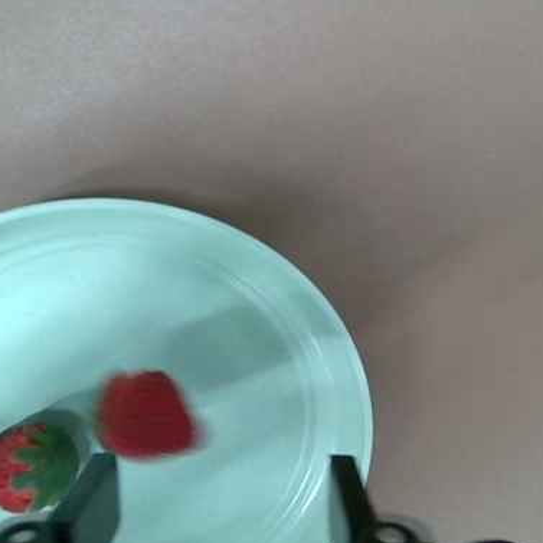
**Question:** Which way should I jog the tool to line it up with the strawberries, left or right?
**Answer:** left

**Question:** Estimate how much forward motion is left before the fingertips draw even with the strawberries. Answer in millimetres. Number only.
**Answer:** 30

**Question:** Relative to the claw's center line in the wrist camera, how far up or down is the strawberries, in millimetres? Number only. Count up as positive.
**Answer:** 9

